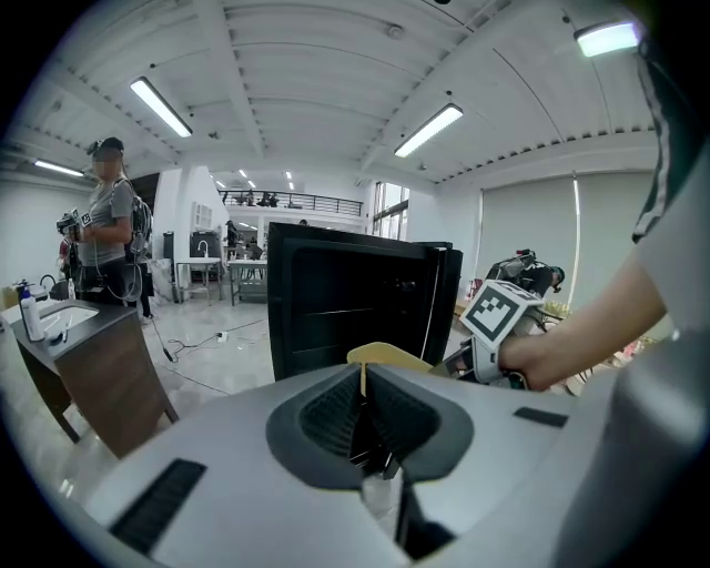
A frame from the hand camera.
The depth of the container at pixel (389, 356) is 0.33 meters.
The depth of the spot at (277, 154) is 2.44 meters.
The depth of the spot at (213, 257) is 2.47 meters.
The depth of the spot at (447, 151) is 2.16 meters.
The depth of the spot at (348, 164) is 2.82 meters.
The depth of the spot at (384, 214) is 4.93 meters.
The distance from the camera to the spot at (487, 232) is 2.58 meters.
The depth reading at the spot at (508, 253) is 2.22 meters.
